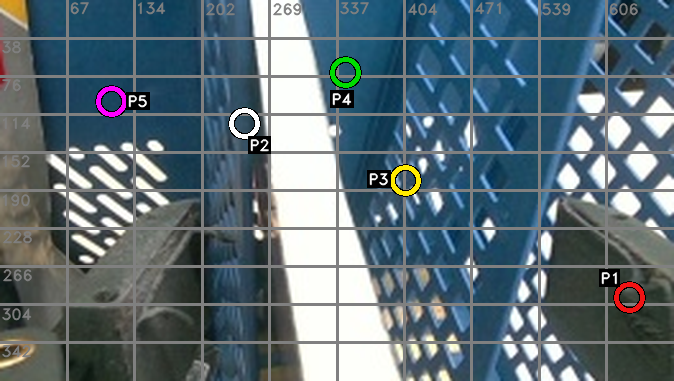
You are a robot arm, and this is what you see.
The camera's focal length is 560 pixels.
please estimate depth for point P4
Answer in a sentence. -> From where the picture was taken, point P4 is about 23.6 centimeters away.
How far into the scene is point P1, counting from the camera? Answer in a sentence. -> The distance from the camera to point P1 is 8.1 centimeters.
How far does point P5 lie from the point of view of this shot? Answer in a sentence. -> From the lens, point P5 is about 21.2 centimeters away.
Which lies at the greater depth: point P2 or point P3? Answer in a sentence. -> Depth comparison of point P2 and point P3: the farther is point P3.
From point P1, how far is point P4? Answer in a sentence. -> A straight line from point P1 to point P4 would be 17.2 centimeters long.
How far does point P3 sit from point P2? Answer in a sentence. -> Going straight from point P2 to point P3 covers 15.2 centimeters.
